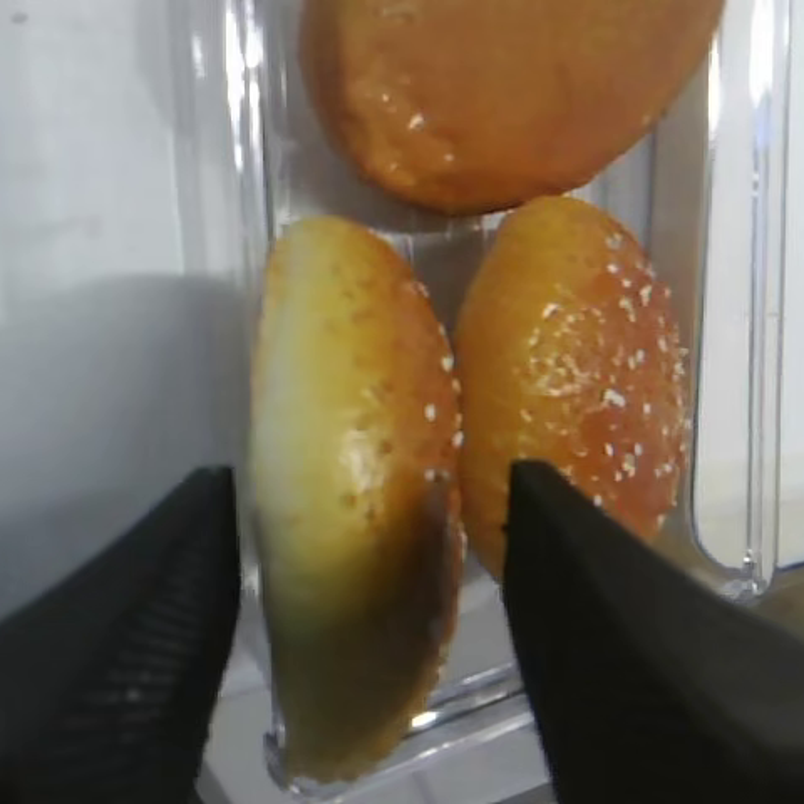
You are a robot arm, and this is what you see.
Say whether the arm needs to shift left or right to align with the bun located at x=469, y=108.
right
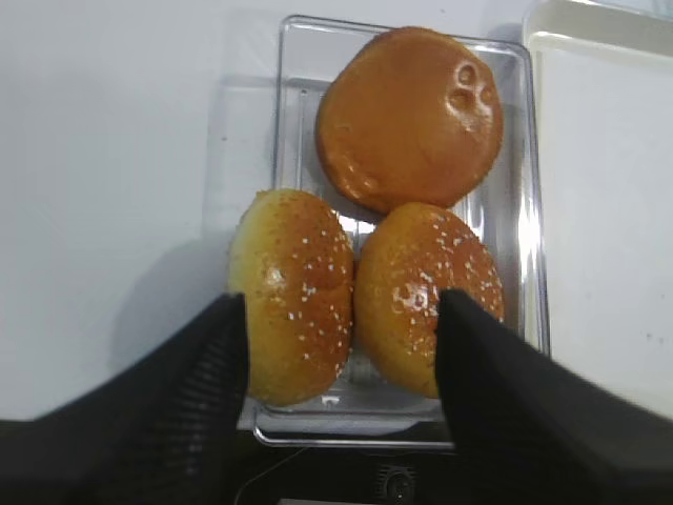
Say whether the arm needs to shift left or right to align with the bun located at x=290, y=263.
left
